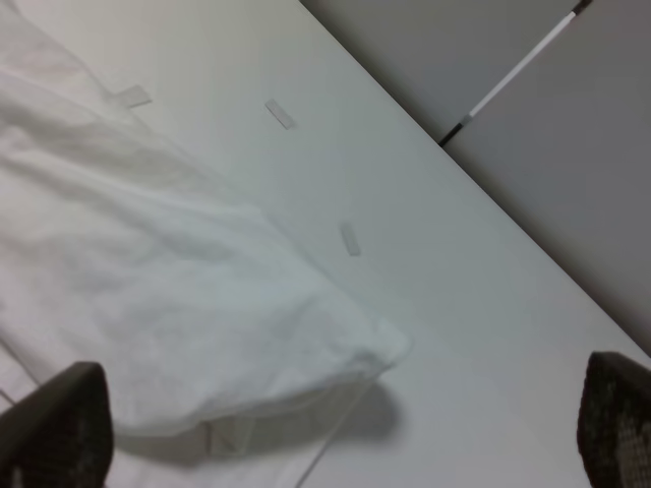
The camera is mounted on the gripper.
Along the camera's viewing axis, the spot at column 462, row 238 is 23.8 inches out.
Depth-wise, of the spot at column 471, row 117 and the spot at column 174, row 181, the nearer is the spot at column 174, row 181.
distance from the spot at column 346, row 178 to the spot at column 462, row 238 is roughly 5.1 inches
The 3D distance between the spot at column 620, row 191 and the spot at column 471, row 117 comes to 6.2 inches.
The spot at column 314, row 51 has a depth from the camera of 24.6 inches.
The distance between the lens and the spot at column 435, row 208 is 23.9 inches.
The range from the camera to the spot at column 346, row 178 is 22.6 inches.
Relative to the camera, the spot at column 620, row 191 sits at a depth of 23.0 inches.
